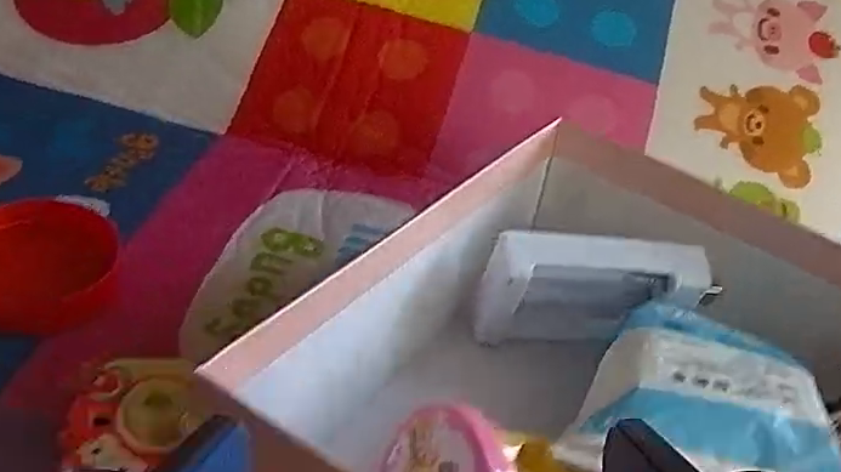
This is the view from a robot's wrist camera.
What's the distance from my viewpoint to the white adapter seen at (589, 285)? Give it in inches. 12.0
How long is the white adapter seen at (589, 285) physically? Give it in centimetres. 8.3
